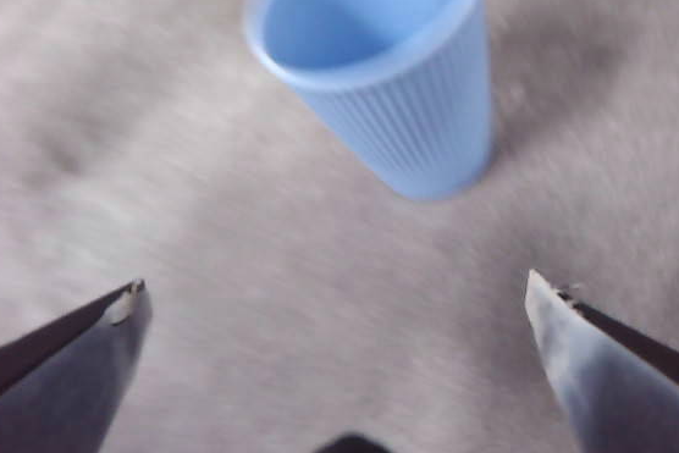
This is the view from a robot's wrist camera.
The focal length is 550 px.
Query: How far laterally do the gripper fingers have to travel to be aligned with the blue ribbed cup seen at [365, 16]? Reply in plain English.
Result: Best guess: 0.4 in to the right.
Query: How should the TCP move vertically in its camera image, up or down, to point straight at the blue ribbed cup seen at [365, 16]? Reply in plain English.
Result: Up, as the camera sees it.
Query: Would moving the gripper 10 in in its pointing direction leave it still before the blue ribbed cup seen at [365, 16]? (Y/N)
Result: N
